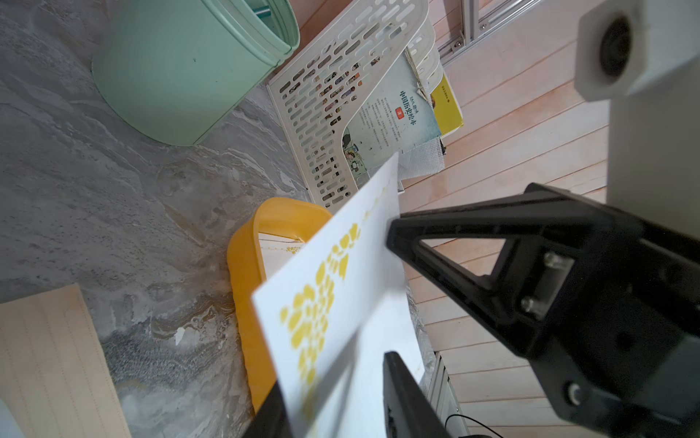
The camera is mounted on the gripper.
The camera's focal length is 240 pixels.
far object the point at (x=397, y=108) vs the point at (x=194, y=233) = point at (x=397, y=108)
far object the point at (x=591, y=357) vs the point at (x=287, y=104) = point at (x=287, y=104)
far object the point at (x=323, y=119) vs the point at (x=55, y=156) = point at (x=323, y=119)
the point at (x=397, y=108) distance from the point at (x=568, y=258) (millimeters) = 356
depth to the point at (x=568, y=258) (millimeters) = 94
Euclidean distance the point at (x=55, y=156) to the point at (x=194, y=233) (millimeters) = 104
